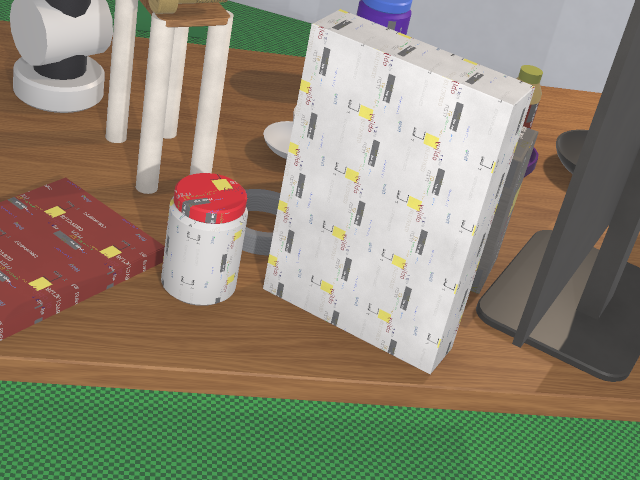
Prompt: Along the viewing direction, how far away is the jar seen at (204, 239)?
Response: 102.5 centimetres

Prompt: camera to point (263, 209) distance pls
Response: 123.4 centimetres

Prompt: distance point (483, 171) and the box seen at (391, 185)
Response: 9.3 centimetres

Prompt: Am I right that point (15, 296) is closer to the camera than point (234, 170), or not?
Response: yes

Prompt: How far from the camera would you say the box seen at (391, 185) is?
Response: 98.1 centimetres

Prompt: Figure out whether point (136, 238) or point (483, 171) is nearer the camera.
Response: point (483, 171)

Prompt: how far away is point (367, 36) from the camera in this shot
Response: 95.0 centimetres

